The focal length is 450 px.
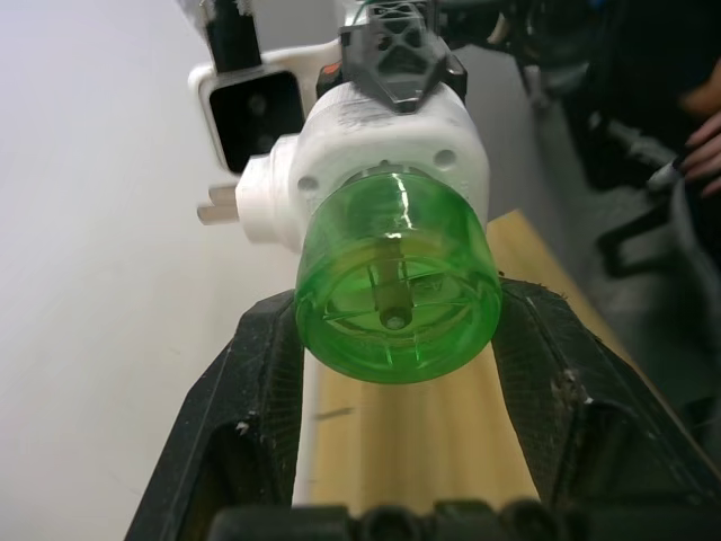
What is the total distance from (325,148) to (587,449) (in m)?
0.084

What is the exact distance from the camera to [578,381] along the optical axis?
6.3cm

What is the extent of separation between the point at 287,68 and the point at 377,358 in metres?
0.155

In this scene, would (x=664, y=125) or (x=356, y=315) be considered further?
(x=664, y=125)

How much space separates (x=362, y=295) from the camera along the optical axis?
8.7 cm

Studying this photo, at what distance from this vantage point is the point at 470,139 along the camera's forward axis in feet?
0.361

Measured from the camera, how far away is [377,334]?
0.298ft

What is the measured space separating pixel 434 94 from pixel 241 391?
0.094m

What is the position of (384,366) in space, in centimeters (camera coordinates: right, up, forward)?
(0.5, -2.0, 9.4)

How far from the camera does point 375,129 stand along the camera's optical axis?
0.109 m

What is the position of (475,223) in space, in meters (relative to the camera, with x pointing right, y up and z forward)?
(0.025, 0.010, 0.096)

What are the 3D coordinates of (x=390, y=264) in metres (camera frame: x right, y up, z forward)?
(0.005, 0.001, 0.083)

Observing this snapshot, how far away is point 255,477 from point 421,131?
0.273ft

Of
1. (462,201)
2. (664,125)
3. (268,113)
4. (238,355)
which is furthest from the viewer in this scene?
(664,125)

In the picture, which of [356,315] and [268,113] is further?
[268,113]

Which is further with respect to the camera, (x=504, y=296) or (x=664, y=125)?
(x=664, y=125)

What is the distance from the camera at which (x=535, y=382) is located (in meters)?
0.074

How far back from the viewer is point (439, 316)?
0.089 m

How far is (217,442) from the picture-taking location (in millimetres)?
61

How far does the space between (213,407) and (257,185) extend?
0.077m

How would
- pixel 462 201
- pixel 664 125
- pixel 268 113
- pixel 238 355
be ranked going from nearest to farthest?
pixel 238 355
pixel 462 201
pixel 268 113
pixel 664 125

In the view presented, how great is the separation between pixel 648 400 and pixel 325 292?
0.180 ft

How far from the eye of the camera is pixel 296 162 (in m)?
0.114
